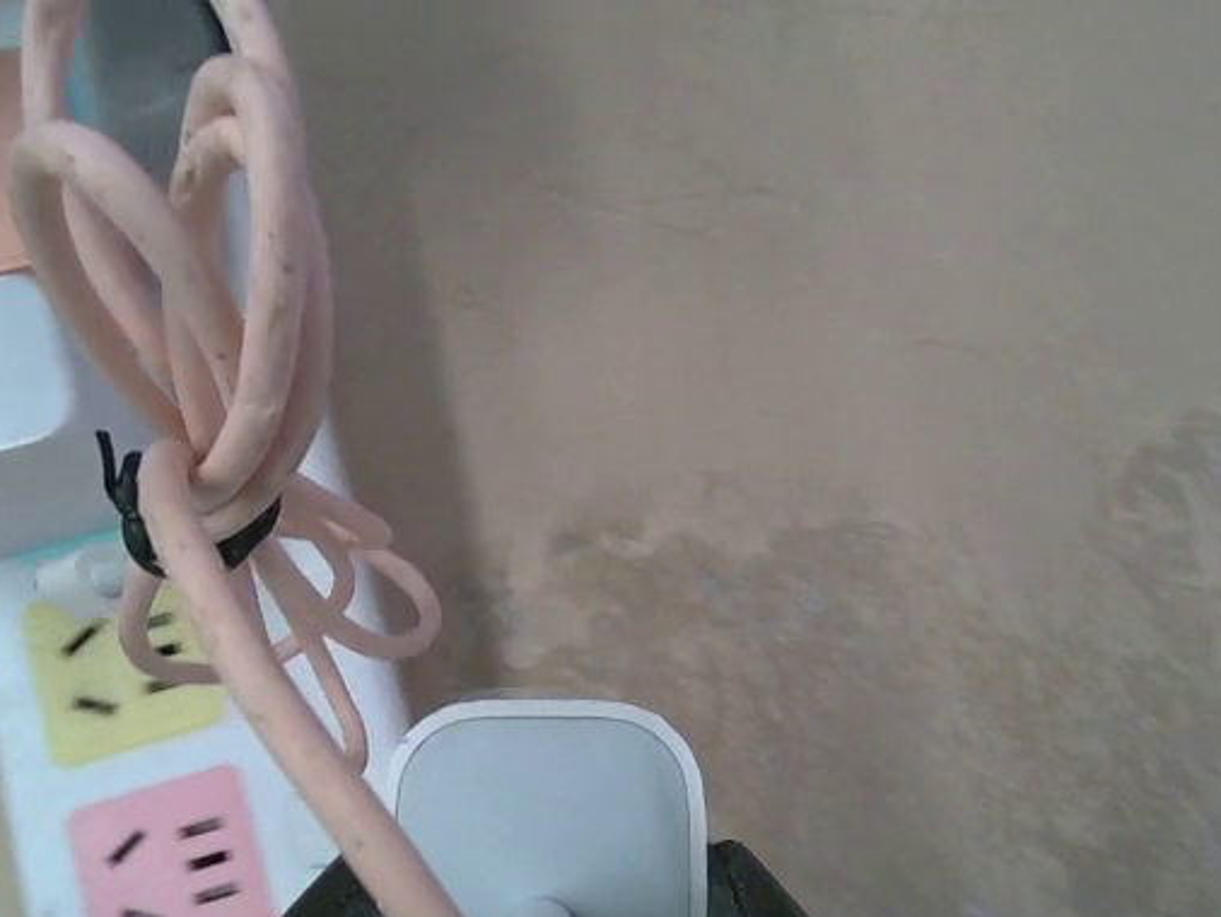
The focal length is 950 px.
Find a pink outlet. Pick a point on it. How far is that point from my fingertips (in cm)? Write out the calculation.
Where the fingertips would meet: at (545, 902), depth ≈ 9.6 cm
Pink outlet: at (170, 867), depth ≈ 17.9 cm
Forward = object depth - fingertip depth = 17.9 - 9.6 = 8.3 cm
Right of the fingertips ≈ -7.1 cm
Down from the fingertips ≈ 2.3 cm
Distance = √(forward² + right² + down²) = √(8.3² + (-7.1)² + 2.3²) = 11.2 cm
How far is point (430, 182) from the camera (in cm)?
29.7
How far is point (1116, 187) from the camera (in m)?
0.348
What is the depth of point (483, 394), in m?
0.275
